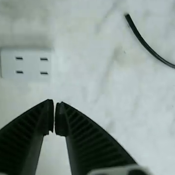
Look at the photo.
the white outlet block at 24,64 depth (from camera) ... 18.5 cm.
farther item, the point at 149,83 vs the point at 68,108 ... The point at 149,83.
distance the white outlet block at 24,64 to the point at 68,108 ... 7.9 cm.
